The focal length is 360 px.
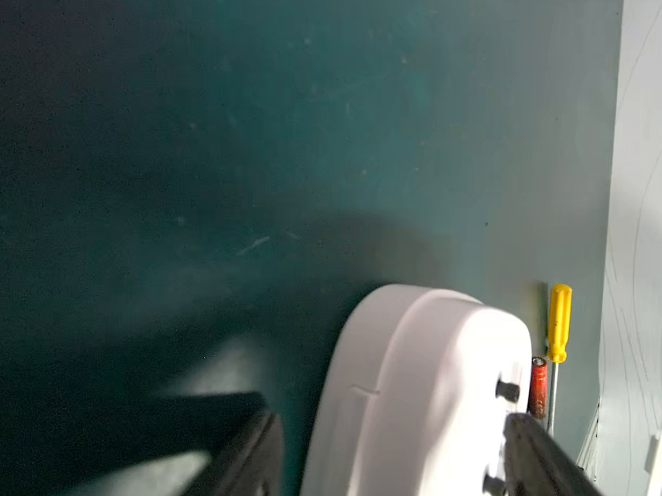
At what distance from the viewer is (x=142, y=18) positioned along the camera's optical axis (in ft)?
0.235

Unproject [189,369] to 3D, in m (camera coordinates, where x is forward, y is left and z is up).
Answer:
(0.086, 0.029, -0.024)

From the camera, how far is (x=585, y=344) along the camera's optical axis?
0.465 m

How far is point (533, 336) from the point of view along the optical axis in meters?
0.276

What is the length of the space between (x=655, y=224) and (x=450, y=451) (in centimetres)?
66.7

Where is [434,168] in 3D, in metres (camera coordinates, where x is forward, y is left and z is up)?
(0.146, -0.044, 0.031)

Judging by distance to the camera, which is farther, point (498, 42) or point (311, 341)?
point (498, 42)

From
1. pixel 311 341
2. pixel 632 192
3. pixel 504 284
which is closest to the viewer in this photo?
pixel 311 341

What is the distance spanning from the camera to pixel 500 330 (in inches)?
4.47

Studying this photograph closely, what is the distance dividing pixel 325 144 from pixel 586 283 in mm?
488

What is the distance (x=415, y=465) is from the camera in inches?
3.51

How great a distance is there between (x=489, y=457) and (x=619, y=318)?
0.650m

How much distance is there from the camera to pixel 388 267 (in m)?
0.131

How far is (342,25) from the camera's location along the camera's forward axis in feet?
0.339

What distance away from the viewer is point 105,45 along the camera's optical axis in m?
0.069

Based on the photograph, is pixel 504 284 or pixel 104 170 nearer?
pixel 104 170

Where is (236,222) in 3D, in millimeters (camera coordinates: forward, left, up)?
(89, 21, 6)

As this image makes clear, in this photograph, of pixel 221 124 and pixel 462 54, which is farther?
pixel 462 54

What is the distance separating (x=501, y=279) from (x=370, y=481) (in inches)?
6.24

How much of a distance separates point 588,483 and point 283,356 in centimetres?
7.4

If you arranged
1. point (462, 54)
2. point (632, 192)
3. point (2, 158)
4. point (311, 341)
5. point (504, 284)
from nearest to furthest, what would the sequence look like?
point (2, 158) → point (311, 341) → point (462, 54) → point (504, 284) → point (632, 192)

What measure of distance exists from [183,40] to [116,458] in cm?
7.7

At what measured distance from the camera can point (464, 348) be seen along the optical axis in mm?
98
